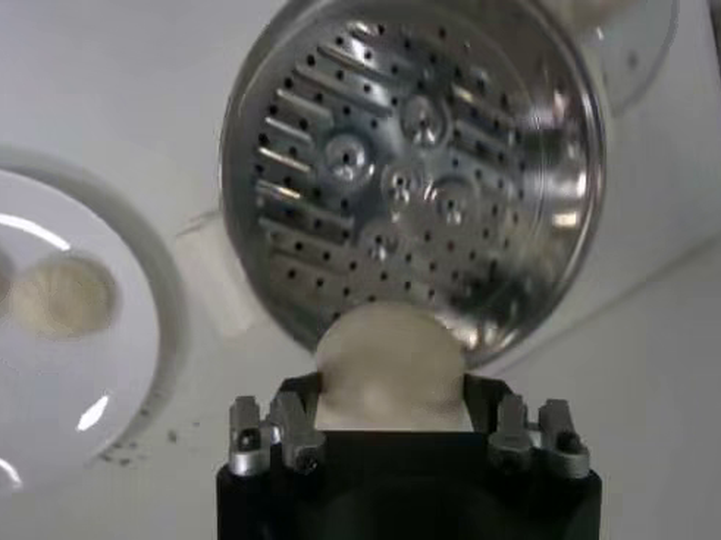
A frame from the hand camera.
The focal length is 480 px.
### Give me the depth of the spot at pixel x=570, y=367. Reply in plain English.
Close to 605 mm.

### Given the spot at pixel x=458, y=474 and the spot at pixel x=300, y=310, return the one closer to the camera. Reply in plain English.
It's the spot at pixel x=458, y=474.

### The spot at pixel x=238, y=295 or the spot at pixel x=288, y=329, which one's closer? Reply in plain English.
The spot at pixel x=288, y=329 is closer to the camera.

